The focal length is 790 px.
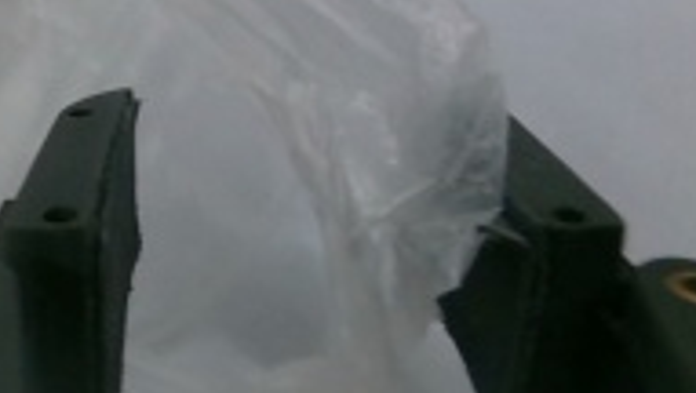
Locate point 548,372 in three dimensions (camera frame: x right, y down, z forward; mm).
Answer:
(19, 17, 84)

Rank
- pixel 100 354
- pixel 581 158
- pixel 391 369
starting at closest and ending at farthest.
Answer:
1. pixel 100 354
2. pixel 391 369
3. pixel 581 158

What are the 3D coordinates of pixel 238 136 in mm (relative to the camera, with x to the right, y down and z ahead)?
(-22, -12, 159)

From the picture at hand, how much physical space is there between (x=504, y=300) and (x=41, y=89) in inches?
4.65

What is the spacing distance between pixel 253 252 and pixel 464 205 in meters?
0.058

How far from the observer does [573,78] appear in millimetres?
167

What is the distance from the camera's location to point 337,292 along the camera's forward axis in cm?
13.2

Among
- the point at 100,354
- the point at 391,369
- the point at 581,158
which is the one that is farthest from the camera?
the point at 581,158

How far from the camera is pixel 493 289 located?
88 millimetres

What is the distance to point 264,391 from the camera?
0.401 ft

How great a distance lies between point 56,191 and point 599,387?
57mm

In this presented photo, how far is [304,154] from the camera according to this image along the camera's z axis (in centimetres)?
15.0

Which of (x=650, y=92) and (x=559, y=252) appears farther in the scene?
(x=650, y=92)

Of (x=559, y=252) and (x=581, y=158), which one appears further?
(x=581, y=158)

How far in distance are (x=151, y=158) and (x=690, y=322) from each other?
0.359 feet

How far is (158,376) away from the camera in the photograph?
125mm

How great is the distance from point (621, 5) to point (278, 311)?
0.329 feet

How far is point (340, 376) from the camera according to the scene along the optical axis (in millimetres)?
122

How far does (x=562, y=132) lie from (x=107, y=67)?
9.4cm

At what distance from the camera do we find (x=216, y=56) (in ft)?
0.546

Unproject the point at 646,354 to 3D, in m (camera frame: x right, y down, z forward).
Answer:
(0.024, 0.013, 0.072)

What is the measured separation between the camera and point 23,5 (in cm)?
17.1

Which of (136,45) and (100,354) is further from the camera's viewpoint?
(136,45)
